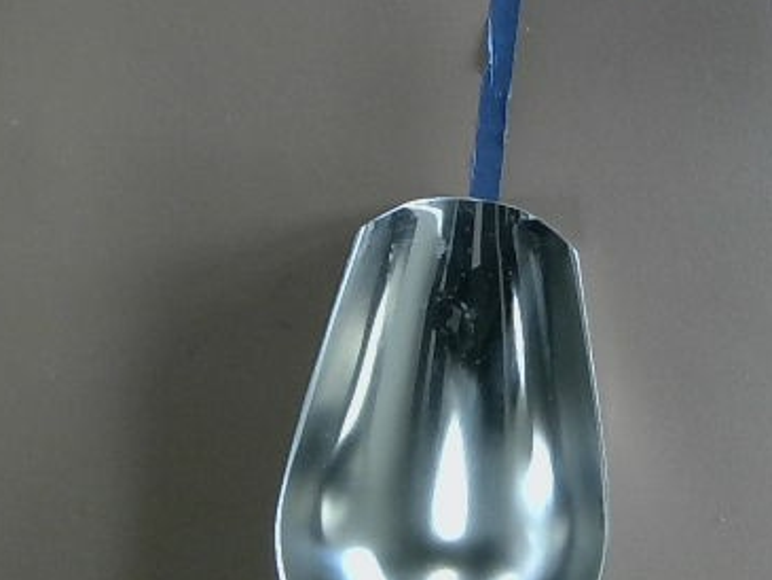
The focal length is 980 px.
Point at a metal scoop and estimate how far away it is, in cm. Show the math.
Location: (443, 506)
Endpoints: (295, 442), (599, 442)
Size in the image = 599 − 295 = 304 px
True size ≈ 9.4 cm
Depth = focal length × true size ÷ size in the image = 980 × 9.4 ÷ 304 = 30.3 cm
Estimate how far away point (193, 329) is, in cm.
33.1
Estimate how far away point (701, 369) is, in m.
0.32
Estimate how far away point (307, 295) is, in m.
0.33
